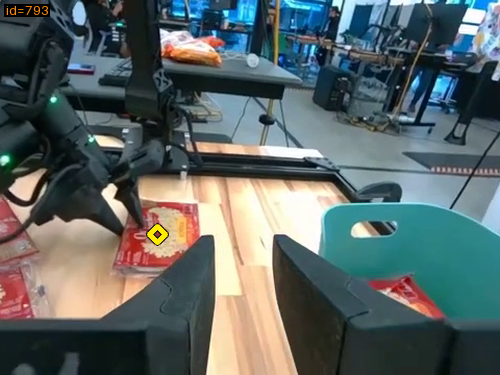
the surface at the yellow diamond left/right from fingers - left: 8.7 cm
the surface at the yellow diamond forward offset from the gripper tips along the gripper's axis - 29.9 cm
